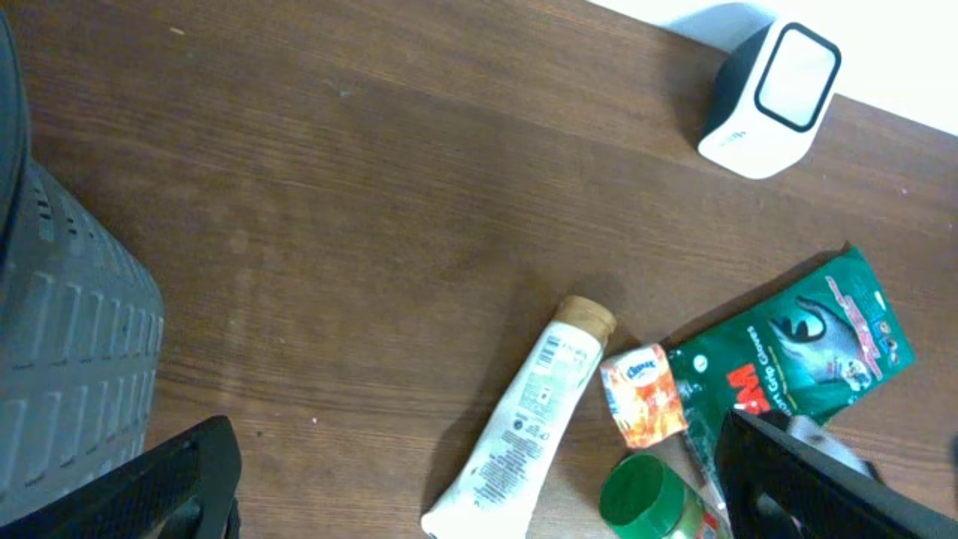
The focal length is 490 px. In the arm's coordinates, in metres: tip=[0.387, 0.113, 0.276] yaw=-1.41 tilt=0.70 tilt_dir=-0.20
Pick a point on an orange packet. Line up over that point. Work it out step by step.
Orange packet: at (644, 399)
Going straight down, the gripper lands at: (369, 384)
Offset right in the image ~ 0.221 m
Offset up in the image ~ -0.013 m
Image right, in the arm's axes = (cos(yaw), sin(yaw)) = (cos(-1.41), sin(-1.41)) = (0.160, -0.987)
Image up, in the arm's axes = (-sin(yaw), cos(yaw)) = (0.987, 0.160)
Move = offset right * image right + offset up * image up = 0.221 * (0.160, -0.987) + (-0.013) * (0.987, 0.160) = (0.023, -0.220) m
Goal = tip + move = (0.387, 0.113) + (0.023, -0.220) = (0.410, -0.107) m
Length of the move = sqrt(0.023**2 + (-0.220)**2) = 0.221 m
Lined up to begin with (within 0.02 m)? 0.221 >= 0.02, so no
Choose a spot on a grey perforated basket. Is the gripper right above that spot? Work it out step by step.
Grey perforated basket: at (81, 301)
Going straight down, the gripper lands at: (369, 384)
Offset right in the image ~ -0.119 m
Offset up in the image ~ 0.036 m
Image right, in the arm's axes = (cos(yaw), sin(yaw)) = (cos(-1.41), sin(-1.41)) = (0.160, -0.987)
Image up, in the arm's axes = (-sin(yaw), cos(yaw)) = (0.987, 0.160)
Move = offset right * image right + offset up * image up = -0.119 * (0.160, -0.987) + 0.036 * (0.987, 0.160) = (0.016, 0.123) m
Goal = tip + move = (0.387, 0.113) + (0.016, 0.123) = (0.403, 0.236) m
Length of the move = sqrt(0.016**2 + 0.123**2) = 0.124 m
Lined up (within 0.02 m)? 0.124 >= 0.02, so no
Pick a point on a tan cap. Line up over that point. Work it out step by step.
Tan cap: at (580, 312)
Going straight down, the gripper lands at: (369, 384)
Offset right in the image ~ 0.156 m
Offset up in the image ~ 0.056 m
Image right, in the arm's axes = (cos(yaw), sin(yaw)) = (cos(-1.41), sin(-1.41)) = (0.160, -0.987)
Image up, in the arm's axes = (-sin(yaw), cos(yaw)) = (0.987, 0.160)
Move = offset right * image right + offset up * image up = 0.156 * (0.160, -0.987) + 0.056 * (0.987, 0.160) = (0.080, -0.145) m
Goal = tip + move = (0.387, 0.113) + (0.080, -0.145) = (0.467, -0.032) m
Length of the move = sqrt(0.080**2 + (-0.145)**2) = 0.166 m
Lined up to begin with (within 0.02 m)? 0.166 >= 0.02, so no
